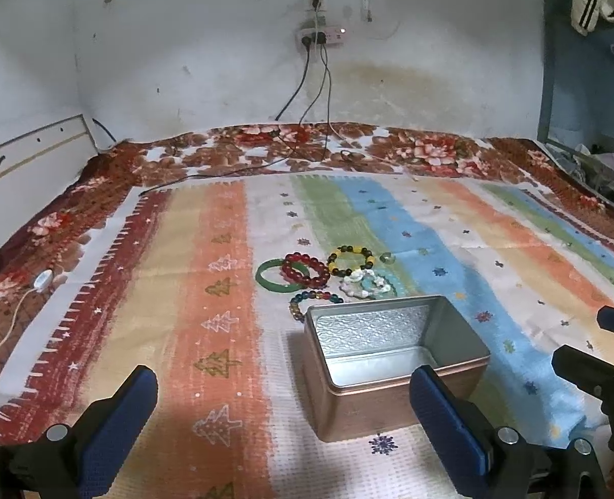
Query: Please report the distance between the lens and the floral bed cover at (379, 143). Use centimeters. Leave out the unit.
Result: 108.1
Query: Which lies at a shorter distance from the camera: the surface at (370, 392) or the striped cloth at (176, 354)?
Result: surface at (370, 392)
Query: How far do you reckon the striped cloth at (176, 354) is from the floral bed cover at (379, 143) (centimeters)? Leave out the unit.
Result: 102.1
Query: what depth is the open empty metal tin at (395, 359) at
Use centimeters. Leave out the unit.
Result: 29.9
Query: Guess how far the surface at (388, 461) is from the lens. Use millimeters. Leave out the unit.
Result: 199
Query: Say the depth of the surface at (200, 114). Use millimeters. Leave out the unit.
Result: 1106
